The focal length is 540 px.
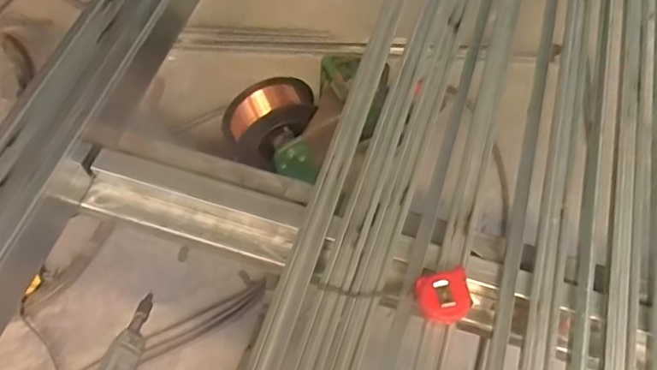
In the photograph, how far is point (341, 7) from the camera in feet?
7.335

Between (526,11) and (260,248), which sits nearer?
(260,248)

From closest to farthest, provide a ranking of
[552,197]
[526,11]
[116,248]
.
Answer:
1. [552,197]
2. [526,11]
3. [116,248]

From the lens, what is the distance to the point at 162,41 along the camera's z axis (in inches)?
39.13

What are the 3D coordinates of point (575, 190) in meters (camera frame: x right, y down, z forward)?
(0.379, 0.009, 0.838)

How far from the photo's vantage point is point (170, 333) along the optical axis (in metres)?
1.471

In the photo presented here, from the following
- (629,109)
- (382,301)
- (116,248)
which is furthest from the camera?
(116,248)

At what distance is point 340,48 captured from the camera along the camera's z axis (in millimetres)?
2042

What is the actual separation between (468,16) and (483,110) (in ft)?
0.722

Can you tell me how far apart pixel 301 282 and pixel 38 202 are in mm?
398

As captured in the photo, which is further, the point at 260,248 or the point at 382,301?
the point at 260,248

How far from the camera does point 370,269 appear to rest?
2.520 ft

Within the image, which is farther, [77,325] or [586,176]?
[77,325]

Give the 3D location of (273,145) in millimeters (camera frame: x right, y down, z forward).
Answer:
(-146, -105, 1440)

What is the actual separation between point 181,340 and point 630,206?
113.4 centimetres

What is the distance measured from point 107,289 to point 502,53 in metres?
1.227

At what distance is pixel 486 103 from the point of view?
0.913 meters

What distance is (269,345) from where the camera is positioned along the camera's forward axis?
71.5cm

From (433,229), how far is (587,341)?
0.816 ft

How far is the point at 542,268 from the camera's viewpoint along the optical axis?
0.771 m

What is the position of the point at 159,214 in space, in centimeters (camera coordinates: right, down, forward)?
(-26.9, 4.7, 86.7)

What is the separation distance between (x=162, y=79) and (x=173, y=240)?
618 millimetres

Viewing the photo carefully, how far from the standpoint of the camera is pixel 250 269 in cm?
153.9
